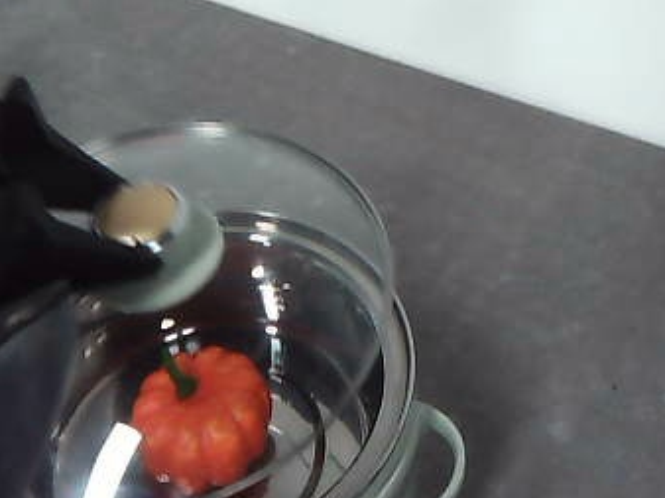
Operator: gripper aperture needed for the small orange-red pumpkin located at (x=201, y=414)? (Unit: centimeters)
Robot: 7.6 cm.
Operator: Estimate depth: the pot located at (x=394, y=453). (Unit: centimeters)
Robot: 45.6 cm.
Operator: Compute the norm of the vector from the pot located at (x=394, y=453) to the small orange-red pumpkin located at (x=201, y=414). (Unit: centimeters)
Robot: 11.5 cm.
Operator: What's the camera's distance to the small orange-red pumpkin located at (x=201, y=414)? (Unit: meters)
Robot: 0.497 m.
